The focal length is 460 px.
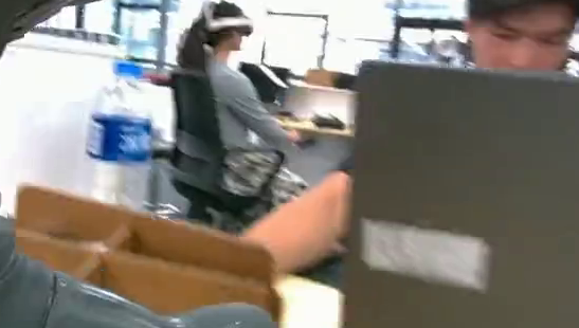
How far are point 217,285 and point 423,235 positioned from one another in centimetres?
11.8

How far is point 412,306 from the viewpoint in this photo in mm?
275

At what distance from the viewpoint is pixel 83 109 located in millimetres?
600

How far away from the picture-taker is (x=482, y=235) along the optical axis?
24.5cm

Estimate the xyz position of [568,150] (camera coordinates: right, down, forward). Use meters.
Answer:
(0.138, -0.007, 0.219)

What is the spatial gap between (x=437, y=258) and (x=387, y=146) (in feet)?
0.23

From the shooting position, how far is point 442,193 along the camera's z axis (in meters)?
0.25

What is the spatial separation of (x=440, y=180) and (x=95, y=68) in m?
0.51

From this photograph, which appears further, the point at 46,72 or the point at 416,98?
the point at 46,72

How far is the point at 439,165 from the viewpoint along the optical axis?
0.805 feet

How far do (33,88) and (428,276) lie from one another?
1.592ft

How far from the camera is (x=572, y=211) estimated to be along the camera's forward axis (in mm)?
224

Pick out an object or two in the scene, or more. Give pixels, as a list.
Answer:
- box (147,252)

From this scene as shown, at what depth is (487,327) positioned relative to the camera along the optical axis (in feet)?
0.85

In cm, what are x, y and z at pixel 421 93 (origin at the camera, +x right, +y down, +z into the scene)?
(7.1, -3.8, 24.2)

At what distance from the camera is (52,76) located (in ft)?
1.81

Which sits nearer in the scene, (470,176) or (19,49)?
(470,176)
